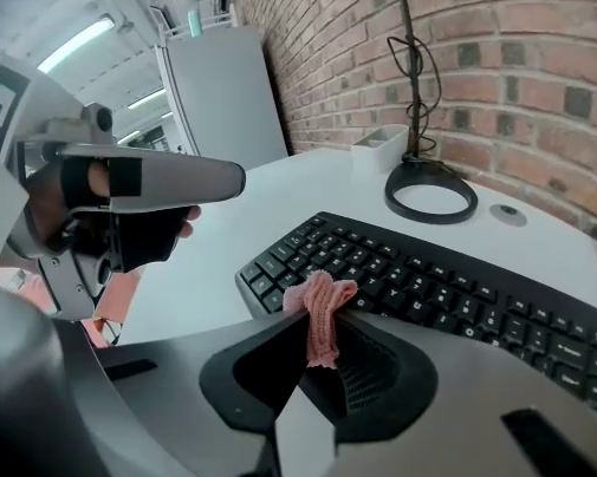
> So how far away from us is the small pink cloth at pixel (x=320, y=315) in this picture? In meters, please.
0.103 m.
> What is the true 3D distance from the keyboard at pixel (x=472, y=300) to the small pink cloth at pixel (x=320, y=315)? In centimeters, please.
That's roughly 10.6 cm.
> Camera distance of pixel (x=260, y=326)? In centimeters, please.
About 8.6 cm.
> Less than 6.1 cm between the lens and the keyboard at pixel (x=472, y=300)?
No
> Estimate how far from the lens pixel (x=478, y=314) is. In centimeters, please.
Around 7.9 cm.
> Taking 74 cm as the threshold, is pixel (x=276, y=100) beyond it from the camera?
Yes
